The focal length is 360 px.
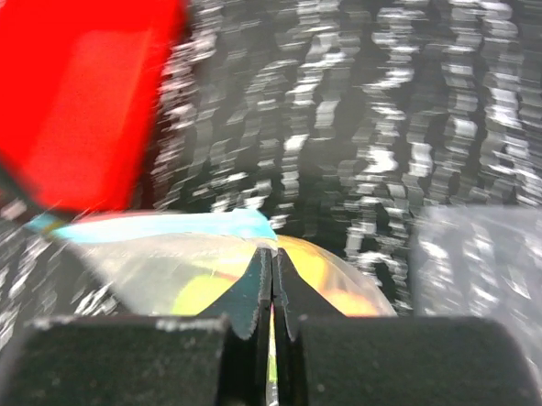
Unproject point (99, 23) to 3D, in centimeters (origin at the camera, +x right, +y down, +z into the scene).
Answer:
(-31.1, -32.6, 65.4)

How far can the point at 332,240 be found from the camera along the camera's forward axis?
0.471 m

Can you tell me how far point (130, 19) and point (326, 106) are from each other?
0.396 metres

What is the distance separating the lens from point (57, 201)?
1.754 feet

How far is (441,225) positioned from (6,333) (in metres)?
0.592

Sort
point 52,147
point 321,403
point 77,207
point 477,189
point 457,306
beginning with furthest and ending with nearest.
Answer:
point 52,147 > point 77,207 > point 477,189 > point 457,306 > point 321,403

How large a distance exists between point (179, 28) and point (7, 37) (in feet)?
0.923

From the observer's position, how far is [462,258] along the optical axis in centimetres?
44.3

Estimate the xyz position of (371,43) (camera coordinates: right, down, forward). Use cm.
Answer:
(16.2, -25.5, 57.4)

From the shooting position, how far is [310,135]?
1.734ft

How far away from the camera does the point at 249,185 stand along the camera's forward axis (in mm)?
511

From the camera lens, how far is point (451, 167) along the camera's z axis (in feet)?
1.599

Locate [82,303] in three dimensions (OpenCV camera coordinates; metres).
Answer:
(-0.252, 0.135, 0.480)

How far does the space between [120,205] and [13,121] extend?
0.897 ft

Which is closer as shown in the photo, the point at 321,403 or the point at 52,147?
the point at 321,403

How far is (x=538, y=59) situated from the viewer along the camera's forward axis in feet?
1.739

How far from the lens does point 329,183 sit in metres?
0.499

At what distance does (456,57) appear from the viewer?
0.548m

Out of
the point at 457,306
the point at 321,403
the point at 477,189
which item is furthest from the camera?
the point at 477,189

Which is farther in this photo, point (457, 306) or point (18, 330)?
point (18, 330)

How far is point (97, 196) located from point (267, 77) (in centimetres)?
31.7

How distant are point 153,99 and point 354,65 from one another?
32.0 cm

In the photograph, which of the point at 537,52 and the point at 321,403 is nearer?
the point at 321,403
